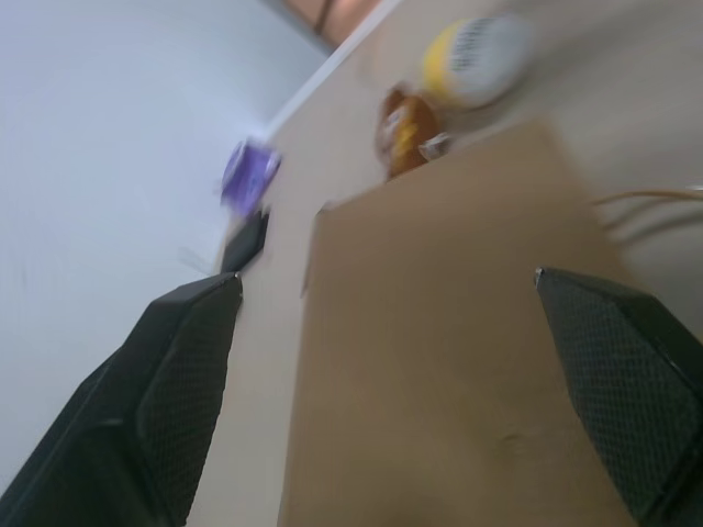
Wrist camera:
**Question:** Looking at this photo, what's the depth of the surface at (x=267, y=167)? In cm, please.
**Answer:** roughly 73 cm

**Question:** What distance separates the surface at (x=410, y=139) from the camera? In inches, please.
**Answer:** roughly 13 in

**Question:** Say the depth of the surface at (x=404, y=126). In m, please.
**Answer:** roughly 0.34 m

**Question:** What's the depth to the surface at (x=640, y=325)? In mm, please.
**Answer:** roughly 68 mm

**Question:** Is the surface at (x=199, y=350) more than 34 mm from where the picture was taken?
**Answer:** yes

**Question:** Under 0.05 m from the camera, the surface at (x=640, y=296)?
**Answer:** no

